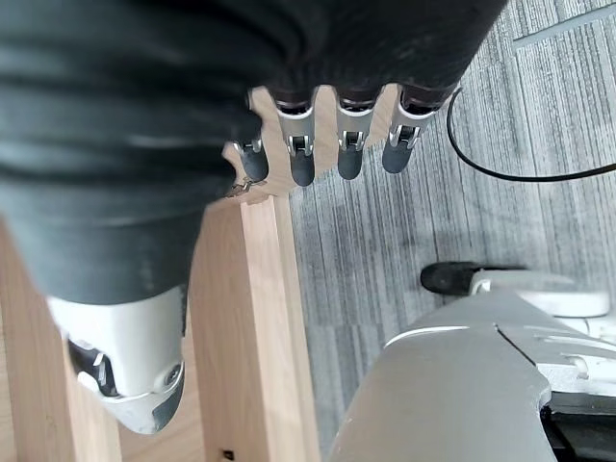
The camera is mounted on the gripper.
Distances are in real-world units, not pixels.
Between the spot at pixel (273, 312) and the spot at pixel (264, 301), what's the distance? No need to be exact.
4 cm
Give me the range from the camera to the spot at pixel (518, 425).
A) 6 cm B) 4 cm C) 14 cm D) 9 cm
D) 9 cm
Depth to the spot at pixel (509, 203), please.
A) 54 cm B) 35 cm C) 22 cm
A) 54 cm
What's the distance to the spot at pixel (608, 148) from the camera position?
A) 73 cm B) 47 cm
B) 47 cm
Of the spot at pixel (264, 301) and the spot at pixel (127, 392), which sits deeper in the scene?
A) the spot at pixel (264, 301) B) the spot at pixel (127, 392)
A) the spot at pixel (264, 301)
